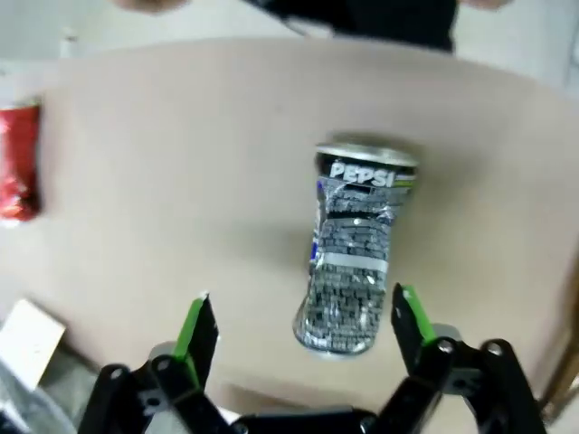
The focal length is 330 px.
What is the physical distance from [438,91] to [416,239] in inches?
3.34

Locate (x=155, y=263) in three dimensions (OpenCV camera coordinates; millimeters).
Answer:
(-100, 30, 245)

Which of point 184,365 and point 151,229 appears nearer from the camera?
point 184,365

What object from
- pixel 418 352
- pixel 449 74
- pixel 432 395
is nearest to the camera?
pixel 432 395

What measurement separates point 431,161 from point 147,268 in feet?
0.721

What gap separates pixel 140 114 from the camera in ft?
0.725

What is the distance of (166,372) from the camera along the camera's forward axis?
0.091 meters

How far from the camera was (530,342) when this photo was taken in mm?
168

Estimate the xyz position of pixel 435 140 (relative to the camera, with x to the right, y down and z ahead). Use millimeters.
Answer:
(82, -46, 161)

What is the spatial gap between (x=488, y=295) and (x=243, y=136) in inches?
7.10

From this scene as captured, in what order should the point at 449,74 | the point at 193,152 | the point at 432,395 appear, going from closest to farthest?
1. the point at 432,395
2. the point at 449,74
3. the point at 193,152

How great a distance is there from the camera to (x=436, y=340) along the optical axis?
97 mm

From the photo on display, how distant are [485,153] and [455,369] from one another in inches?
4.70

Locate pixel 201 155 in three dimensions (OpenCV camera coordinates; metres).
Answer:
(-0.054, -0.046, 0.210)

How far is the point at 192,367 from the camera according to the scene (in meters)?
0.098

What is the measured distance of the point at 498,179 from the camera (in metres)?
0.154

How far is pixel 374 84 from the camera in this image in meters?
0.163

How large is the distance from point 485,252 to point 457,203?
3.5 cm

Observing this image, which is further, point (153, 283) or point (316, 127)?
point (153, 283)

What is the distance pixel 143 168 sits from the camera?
230 mm

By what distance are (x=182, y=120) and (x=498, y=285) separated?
0.230 m

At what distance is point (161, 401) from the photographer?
9.3cm

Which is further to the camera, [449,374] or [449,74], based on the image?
[449,74]
